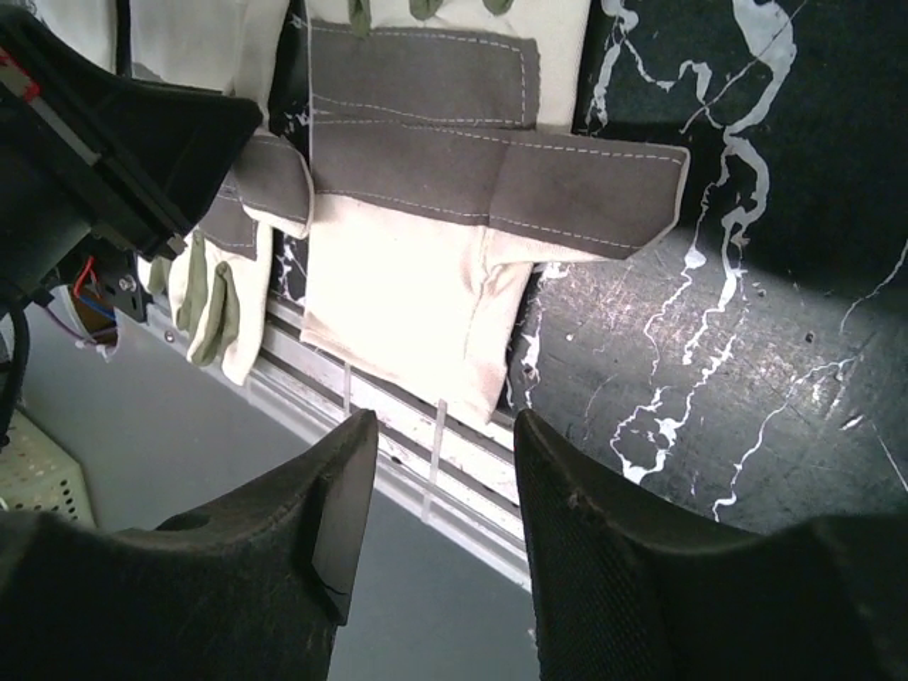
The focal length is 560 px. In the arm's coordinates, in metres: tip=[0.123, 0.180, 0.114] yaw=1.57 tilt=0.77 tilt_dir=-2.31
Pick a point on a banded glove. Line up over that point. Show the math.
Banded glove: at (449, 187)
Where the gripper would land: (595, 320)
Error right in the image: about -0.062 m
Error up in the image: about 0.049 m
Image right, in the arm's axes = (cos(yaw), sin(yaw)) = (cos(1.57), sin(1.57)) = (0.001, 1.000)
Image up, in the arm's axes = (-sin(yaw), cos(yaw)) = (-1.000, 0.001)
Move = error right * image right + error up * image up = -0.062 * (0.001, 1.000) + 0.049 * (-1.000, 0.001) = (-0.049, -0.062) m
New position = tip + move = (0.123, 0.180) + (-0.049, -0.062) = (0.074, 0.118) m
Length of the move = sqrt((-0.049)^2 + (-0.062)^2) = 0.079 m
Lined up before moving (within 0.02 m)? 0.079 >= 0.02, so no
